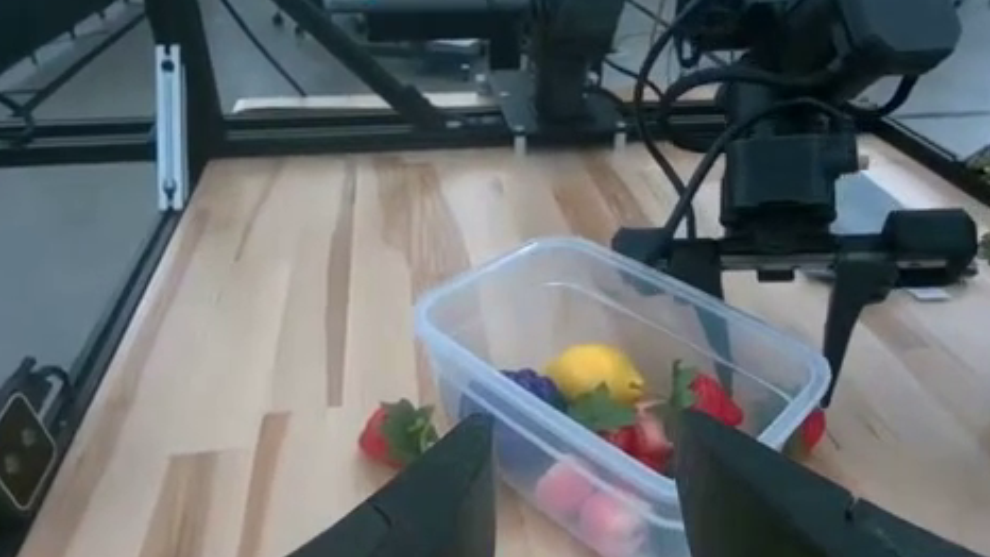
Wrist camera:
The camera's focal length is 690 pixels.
From where this photo was taken, how far away is the box near x=559, y=294, in inches? 15.9 inches
Tool tip moves 13 inches along its heading. Still short of the red strawberry near x=566, y=487 afterwards? Yes or no? no
From the gripper's perspective, how far above or below its aim is the red strawberry near x=566, y=487, in inches? down by 4.8 inches
